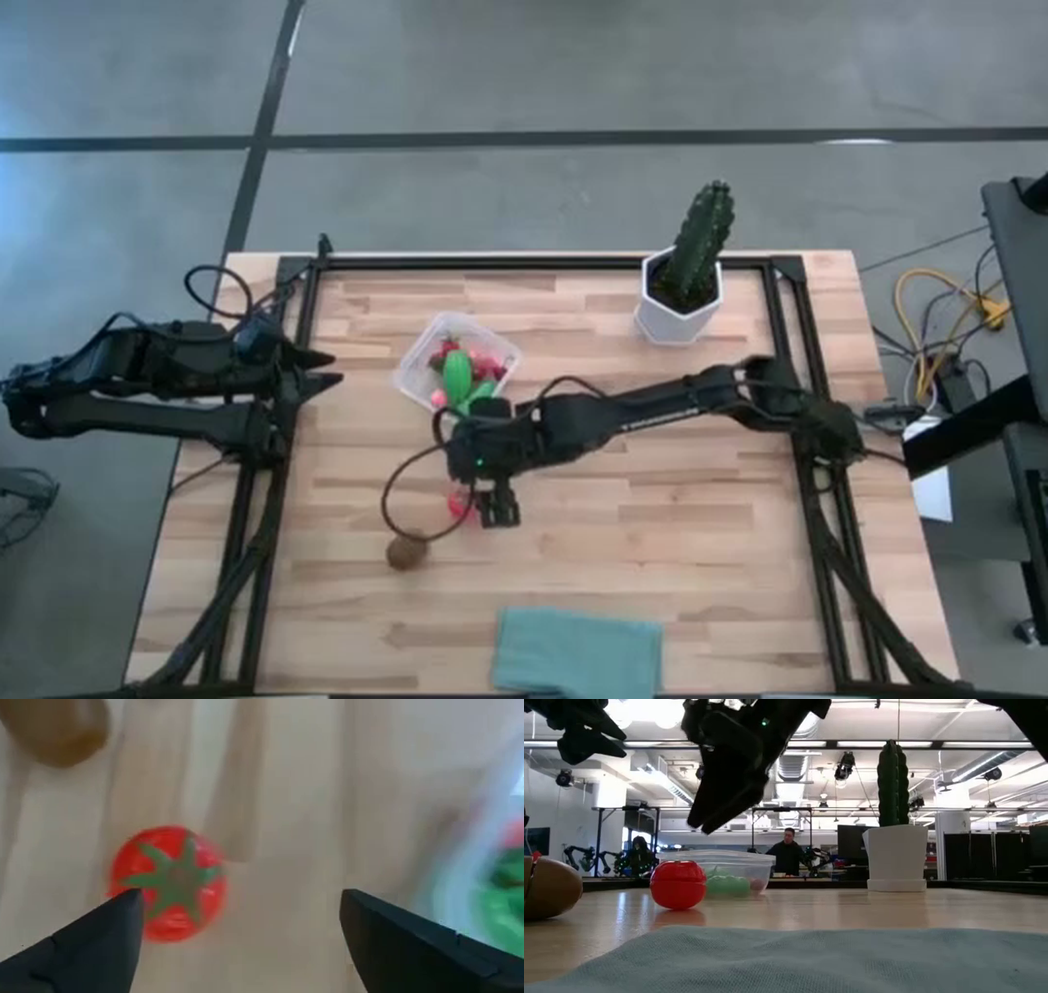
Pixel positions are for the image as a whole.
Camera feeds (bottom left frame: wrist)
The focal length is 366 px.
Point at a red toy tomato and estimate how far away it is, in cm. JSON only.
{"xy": [169, 884], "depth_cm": 15.6}
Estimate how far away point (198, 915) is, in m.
0.15
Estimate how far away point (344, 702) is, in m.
0.24
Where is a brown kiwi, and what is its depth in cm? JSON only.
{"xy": [46, 704], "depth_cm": 18.0}
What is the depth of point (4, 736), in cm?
21.3
